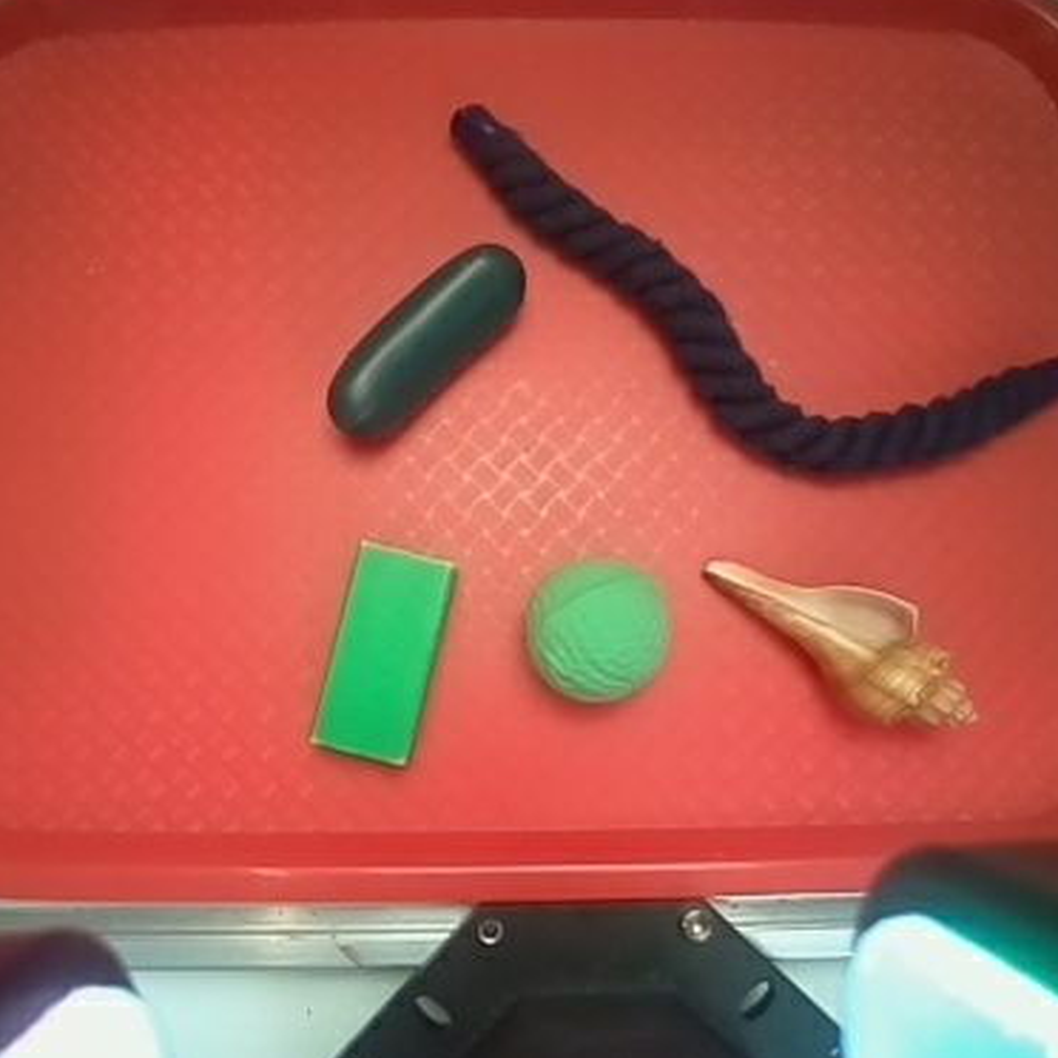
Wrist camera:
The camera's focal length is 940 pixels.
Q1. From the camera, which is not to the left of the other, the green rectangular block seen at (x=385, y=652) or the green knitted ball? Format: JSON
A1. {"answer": "the green knitted ball"}

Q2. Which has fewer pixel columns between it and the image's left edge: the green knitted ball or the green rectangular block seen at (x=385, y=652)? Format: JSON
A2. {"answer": "the green rectangular block"}

